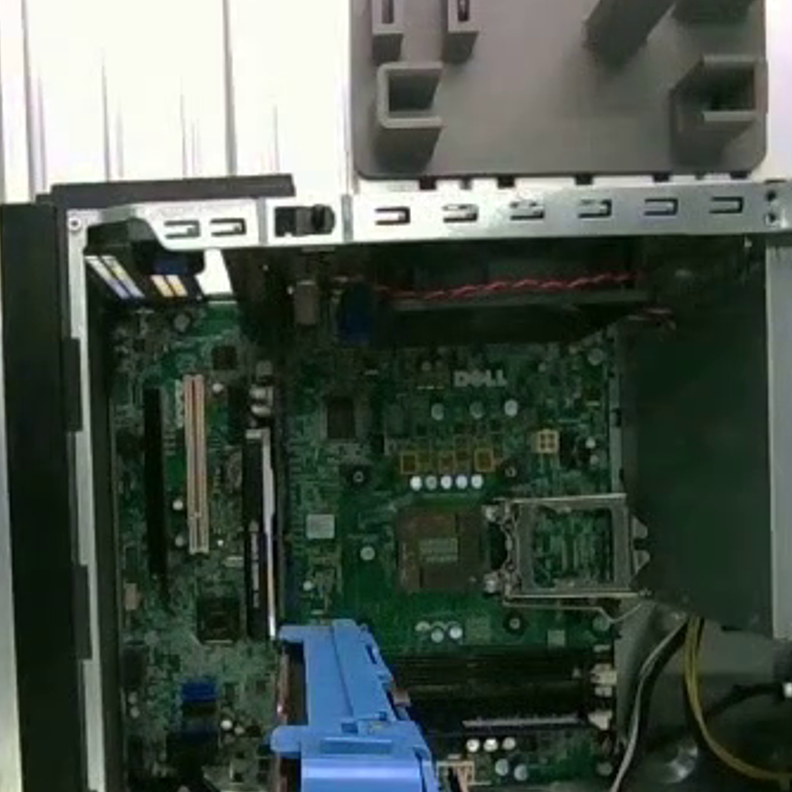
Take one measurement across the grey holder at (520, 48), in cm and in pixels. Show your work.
Real span ≈ 20.6 cm
Edge pixels: (354, 50), (764, 50)
Apparent span = 764 − 354 = 410 px
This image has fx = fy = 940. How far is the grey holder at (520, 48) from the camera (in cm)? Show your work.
Distance from the camera = focal length × real span ÷ apparent span = 940 × 20.6 ÷ 410 = 47.2 cm
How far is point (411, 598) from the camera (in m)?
0.466
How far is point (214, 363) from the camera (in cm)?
46.1
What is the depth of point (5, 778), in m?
0.486
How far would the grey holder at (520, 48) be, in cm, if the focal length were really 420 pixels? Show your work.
Distance from the camera = focal length × real span ÷ apparent span = 420 × 20.6 ÷ 410 = 21.1 cm
